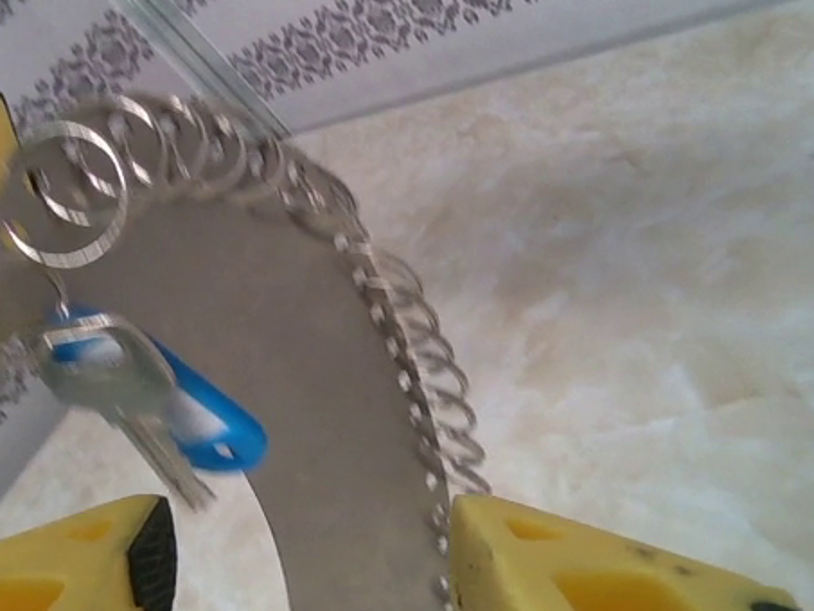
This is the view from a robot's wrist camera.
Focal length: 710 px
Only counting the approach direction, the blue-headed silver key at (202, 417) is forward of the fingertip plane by 3 centimetres.
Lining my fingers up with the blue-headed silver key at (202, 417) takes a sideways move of 2 centimetres left.
